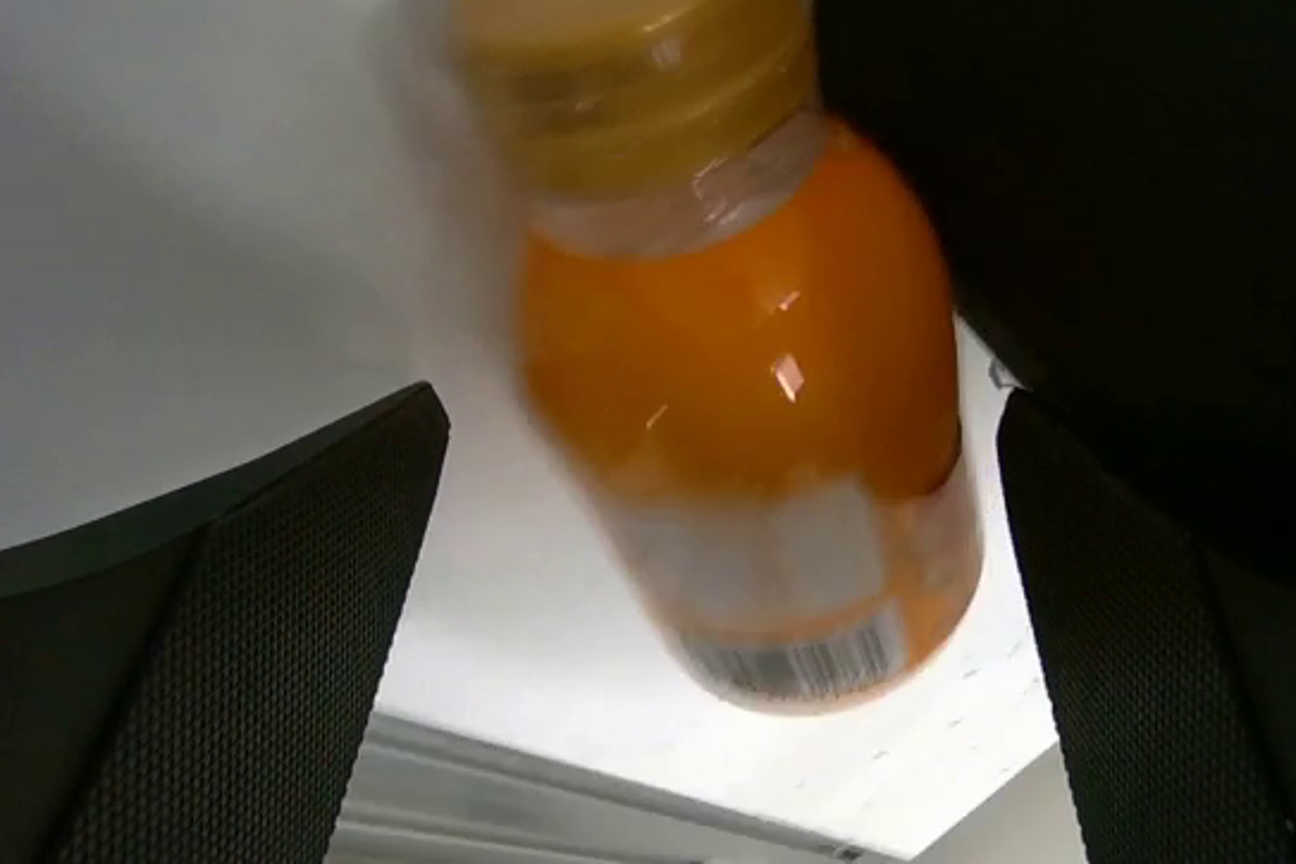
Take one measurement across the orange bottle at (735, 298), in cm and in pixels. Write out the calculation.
Physical span ≈ 5.5 cm
Opposite edges: (536, 403), (914, 204)
Span in the image = √((914 − 536)² + (403 − 204)²) = 427 px
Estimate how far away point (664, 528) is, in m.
0.12
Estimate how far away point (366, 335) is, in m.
0.14
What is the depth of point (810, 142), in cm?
11.2
